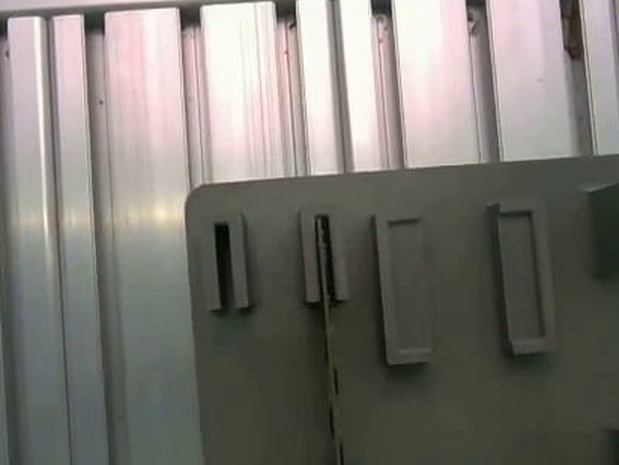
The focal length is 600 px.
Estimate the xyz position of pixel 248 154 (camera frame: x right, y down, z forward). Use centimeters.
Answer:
(-2.5, -3.2, 24.6)

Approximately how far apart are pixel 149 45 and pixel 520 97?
0.155 meters

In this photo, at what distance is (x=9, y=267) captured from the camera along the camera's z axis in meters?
0.238

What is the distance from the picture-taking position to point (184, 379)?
234mm

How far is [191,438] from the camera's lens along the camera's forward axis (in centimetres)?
23.1

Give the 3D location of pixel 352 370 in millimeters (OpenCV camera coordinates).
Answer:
(17, 54, 230)

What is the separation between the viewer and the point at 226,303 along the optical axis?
0.227 meters

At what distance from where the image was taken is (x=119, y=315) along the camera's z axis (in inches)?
9.35

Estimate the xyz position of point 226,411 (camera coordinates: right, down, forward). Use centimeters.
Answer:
(-3.2, 7.0, 22.7)

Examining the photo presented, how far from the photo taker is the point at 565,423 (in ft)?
0.757

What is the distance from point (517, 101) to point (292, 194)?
10.2cm

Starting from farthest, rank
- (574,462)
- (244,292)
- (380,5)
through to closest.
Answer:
1. (380,5)
2. (574,462)
3. (244,292)

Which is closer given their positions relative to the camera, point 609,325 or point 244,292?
point 244,292

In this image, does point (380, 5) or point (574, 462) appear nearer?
point (574, 462)

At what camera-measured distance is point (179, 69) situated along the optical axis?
0.814ft

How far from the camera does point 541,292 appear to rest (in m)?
0.226

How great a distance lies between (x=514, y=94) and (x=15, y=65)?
0.678 ft

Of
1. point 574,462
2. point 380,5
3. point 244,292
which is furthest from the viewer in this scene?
point 380,5

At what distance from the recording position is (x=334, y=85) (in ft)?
0.822

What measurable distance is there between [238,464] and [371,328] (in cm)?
7.4

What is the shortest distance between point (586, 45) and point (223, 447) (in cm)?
22.2

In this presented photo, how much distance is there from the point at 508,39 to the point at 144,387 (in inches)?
8.12

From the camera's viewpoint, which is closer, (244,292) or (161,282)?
(244,292)
